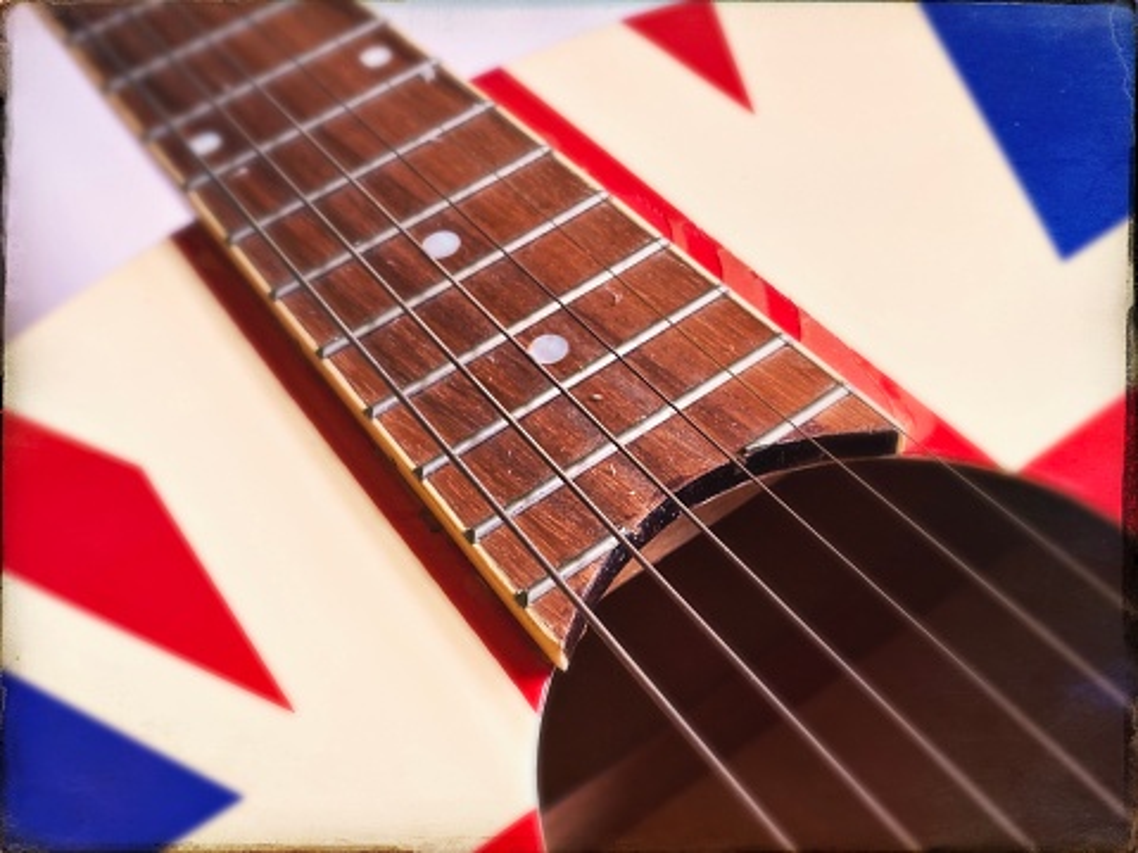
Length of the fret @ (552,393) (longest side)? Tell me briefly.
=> Taking its longest dimension, the fret @ (552,393) measures about 5cm.
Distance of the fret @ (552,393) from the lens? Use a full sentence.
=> From the look of it, the fret @ (552,393) is 27cm from the camera.
